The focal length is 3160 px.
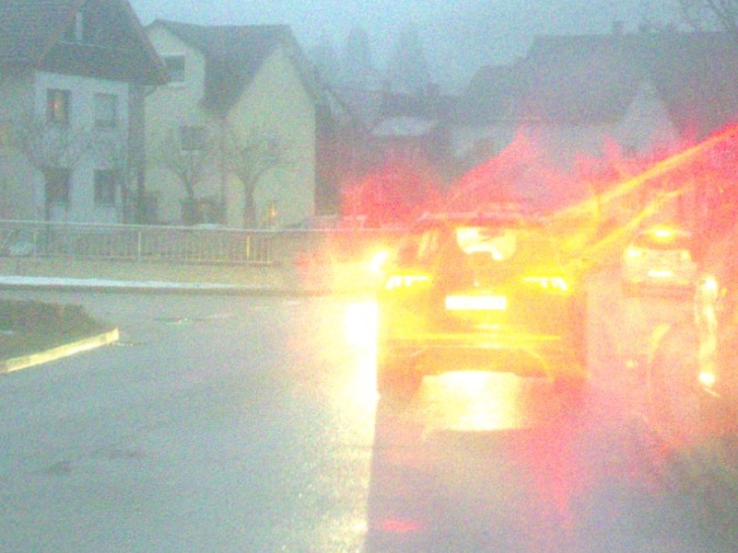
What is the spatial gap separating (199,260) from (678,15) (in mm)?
28826

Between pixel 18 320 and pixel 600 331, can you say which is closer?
pixel 600 331

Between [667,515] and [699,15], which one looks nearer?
[667,515]

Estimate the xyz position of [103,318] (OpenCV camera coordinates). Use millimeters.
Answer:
(-3222, 510, 38360)

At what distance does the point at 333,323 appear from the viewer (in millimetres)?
26619

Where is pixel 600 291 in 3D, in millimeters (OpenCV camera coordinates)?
(1943, 126, 26542)

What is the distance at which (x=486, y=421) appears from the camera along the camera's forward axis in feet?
86.9

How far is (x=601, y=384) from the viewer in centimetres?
2650

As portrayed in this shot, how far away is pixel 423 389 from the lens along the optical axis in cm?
2665

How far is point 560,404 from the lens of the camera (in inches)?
1041

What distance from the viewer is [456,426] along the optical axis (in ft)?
87.0

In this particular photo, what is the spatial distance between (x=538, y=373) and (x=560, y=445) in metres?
0.64

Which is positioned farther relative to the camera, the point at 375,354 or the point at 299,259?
the point at 299,259

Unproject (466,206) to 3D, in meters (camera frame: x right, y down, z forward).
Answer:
(0.82, -0.58, 26.48)

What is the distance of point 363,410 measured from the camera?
1039 inches

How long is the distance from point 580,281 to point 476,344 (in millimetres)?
1022

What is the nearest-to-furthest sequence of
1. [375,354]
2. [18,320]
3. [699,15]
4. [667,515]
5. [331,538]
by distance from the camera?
[331,538] < [667,515] < [375,354] < [699,15] < [18,320]

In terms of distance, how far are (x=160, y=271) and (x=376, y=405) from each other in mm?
30955

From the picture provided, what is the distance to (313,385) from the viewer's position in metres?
26.6

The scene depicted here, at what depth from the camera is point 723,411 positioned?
2120 centimetres

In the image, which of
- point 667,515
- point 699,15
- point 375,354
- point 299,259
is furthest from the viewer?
point 299,259

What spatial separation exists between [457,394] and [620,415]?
138cm

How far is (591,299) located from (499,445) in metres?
1.46
